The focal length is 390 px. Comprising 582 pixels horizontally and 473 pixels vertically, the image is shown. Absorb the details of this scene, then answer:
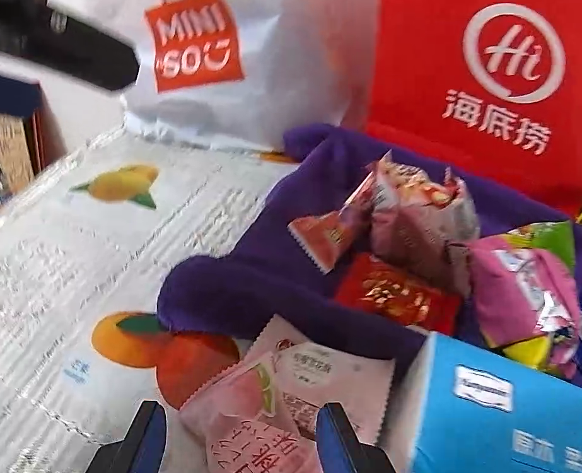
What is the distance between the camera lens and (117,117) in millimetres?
567

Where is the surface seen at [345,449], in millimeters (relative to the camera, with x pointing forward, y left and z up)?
(83, -14, -50)

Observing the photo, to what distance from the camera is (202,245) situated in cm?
26.2

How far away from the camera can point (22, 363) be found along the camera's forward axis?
17.3 cm

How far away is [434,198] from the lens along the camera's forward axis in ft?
0.758

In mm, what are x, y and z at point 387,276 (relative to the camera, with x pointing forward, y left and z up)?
(220, -56, -22)

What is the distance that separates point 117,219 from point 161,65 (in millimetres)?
161

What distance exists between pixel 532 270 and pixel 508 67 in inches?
7.45

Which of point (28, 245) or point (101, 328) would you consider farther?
point (28, 245)

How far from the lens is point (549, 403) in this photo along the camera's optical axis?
122mm

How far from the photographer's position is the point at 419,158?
0.330 metres

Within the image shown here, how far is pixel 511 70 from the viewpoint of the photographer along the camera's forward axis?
10.25 inches

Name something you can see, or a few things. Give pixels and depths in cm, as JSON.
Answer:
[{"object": "pink snack packet", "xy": [262, 445], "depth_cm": 13.7}, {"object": "purple cloth", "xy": [234, 275], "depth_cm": 19.4}, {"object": "blue tissue pack", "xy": [543, 451], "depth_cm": 10.6}, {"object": "white plastic bag", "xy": [209, 10], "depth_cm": 28.6}, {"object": "red paper bag", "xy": [505, 41], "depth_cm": 24.8}]

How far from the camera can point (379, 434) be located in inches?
6.46

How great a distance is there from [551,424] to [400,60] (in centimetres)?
28.5

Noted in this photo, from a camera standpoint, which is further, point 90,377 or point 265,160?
point 265,160

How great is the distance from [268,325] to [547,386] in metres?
0.139

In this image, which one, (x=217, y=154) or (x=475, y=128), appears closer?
(x=475, y=128)
